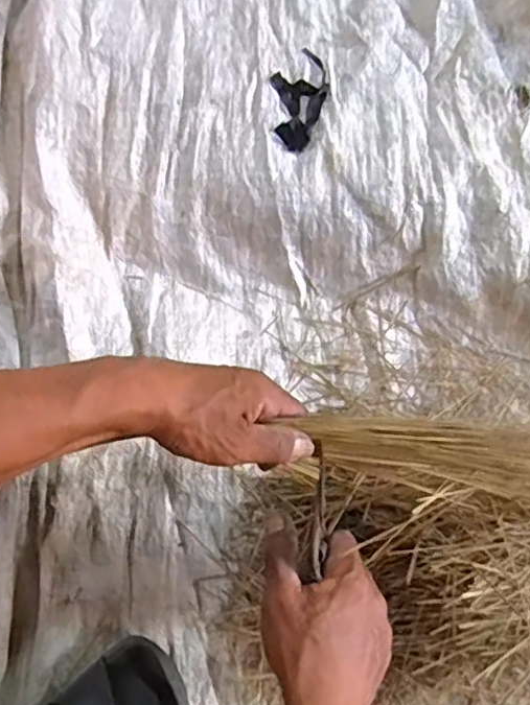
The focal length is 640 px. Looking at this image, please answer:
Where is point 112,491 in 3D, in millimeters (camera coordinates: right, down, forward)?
(-135, 123, 557)

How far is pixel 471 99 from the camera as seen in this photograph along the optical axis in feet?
1.975

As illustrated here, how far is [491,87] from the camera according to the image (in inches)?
23.77

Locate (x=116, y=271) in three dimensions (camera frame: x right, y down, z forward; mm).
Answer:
(-140, -77, 600)

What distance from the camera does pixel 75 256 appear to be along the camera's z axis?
56.7 centimetres

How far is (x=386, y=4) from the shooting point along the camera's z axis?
621 mm

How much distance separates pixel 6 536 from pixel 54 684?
12.8cm

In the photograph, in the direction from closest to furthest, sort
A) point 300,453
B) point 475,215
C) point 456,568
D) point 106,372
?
point 106,372, point 300,453, point 456,568, point 475,215

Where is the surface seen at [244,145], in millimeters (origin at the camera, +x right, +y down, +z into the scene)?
(-19, -187, 580)

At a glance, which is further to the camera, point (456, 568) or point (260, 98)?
point (260, 98)

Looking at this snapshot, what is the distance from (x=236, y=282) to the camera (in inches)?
24.01

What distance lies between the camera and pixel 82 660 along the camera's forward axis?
1.715 ft

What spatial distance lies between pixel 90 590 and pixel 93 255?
297 mm

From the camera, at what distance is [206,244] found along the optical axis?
1.971ft

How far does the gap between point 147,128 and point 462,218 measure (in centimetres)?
29.5

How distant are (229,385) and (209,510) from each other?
18.7 centimetres

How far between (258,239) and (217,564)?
296 mm

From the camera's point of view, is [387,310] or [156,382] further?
[387,310]

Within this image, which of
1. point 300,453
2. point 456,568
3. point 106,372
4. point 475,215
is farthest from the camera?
point 475,215

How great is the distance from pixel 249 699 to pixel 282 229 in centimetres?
40.8

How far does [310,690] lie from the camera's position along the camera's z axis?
38.4 centimetres

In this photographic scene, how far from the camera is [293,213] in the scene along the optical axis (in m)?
0.580
